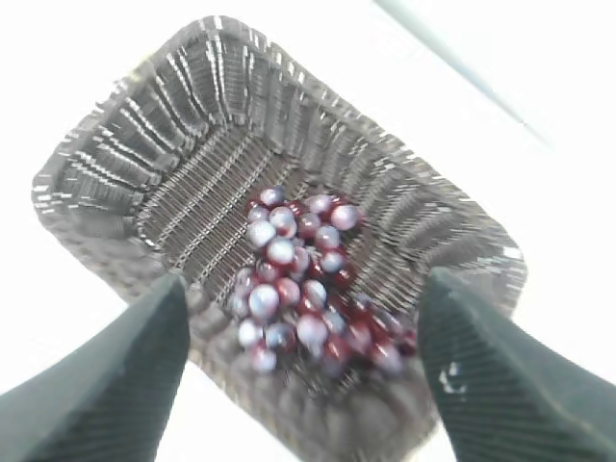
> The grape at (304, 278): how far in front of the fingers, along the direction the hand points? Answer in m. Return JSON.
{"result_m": 0.210}
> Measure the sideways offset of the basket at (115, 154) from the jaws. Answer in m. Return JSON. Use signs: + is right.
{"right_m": -0.140}
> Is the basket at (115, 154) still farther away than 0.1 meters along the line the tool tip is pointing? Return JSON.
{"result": true}
